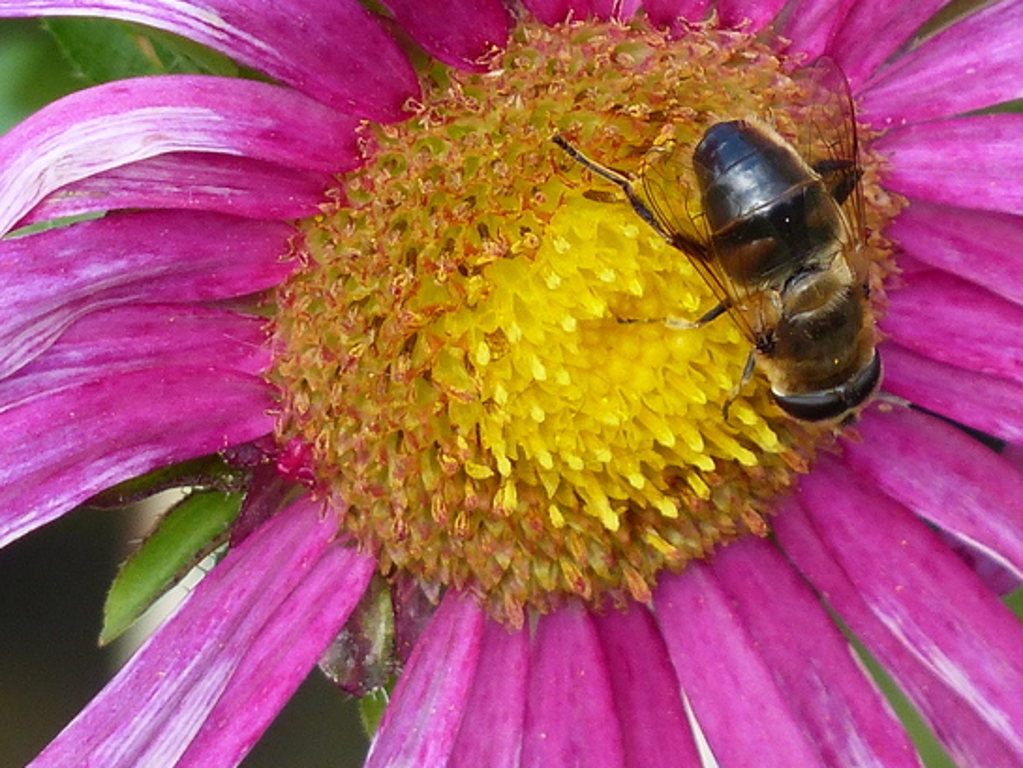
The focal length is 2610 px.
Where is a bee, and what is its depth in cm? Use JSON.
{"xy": [774, 248], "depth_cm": 11.8}
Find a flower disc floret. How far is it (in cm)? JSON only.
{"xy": [532, 327], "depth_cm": 11.4}
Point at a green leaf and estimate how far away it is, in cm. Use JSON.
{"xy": [167, 556], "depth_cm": 11.0}
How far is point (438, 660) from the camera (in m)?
0.117
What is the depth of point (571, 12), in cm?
11.6
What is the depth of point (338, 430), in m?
0.116
